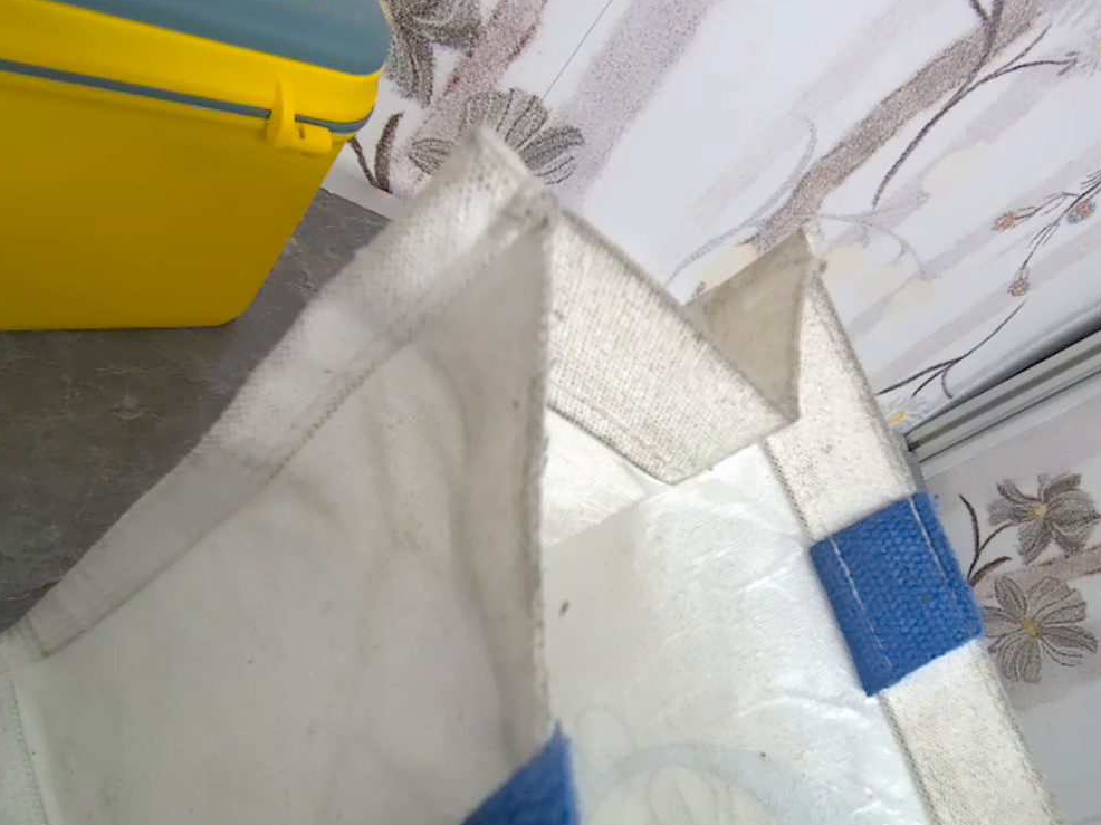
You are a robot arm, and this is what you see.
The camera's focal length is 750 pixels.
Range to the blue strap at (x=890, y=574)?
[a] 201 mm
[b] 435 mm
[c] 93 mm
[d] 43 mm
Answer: a
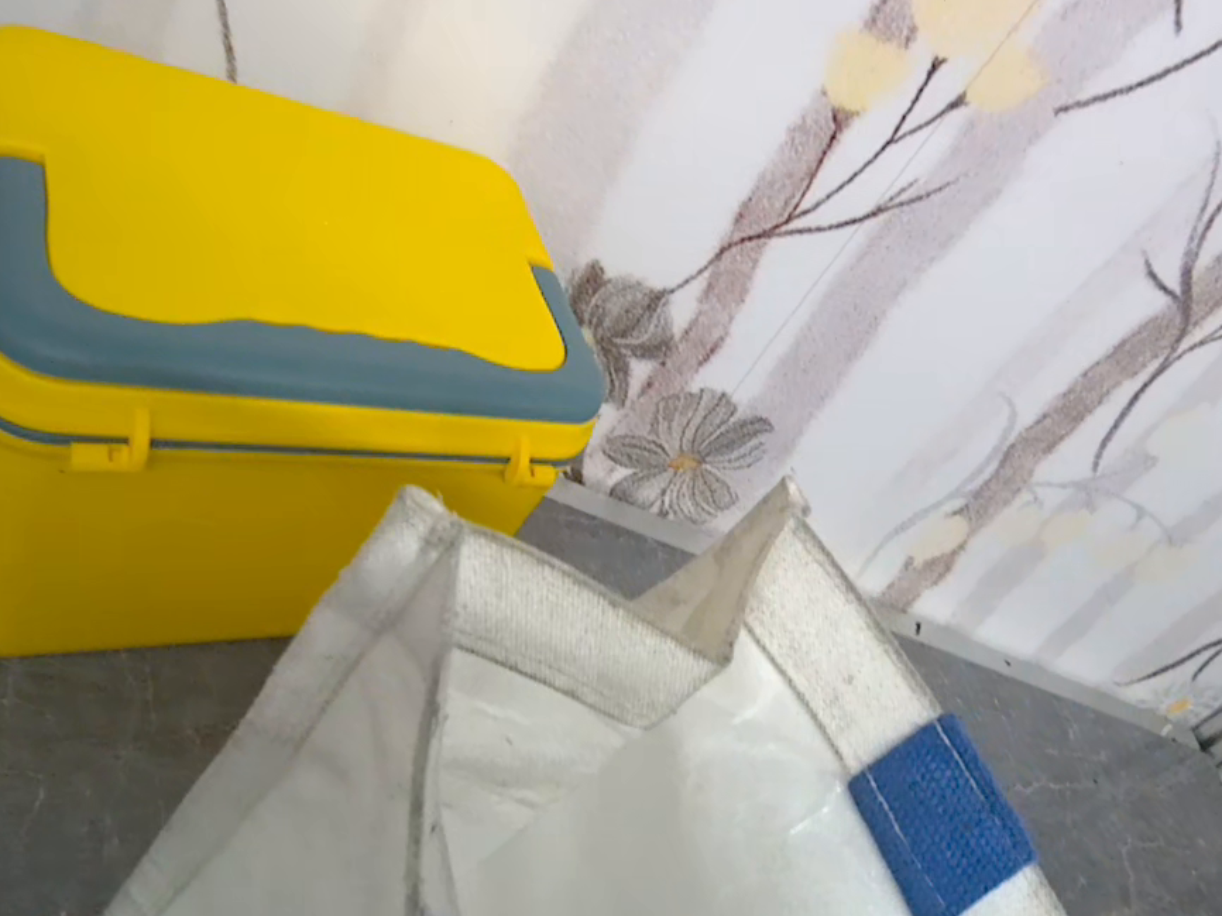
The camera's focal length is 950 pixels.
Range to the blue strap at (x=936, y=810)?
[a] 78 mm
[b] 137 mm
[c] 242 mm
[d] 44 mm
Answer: c
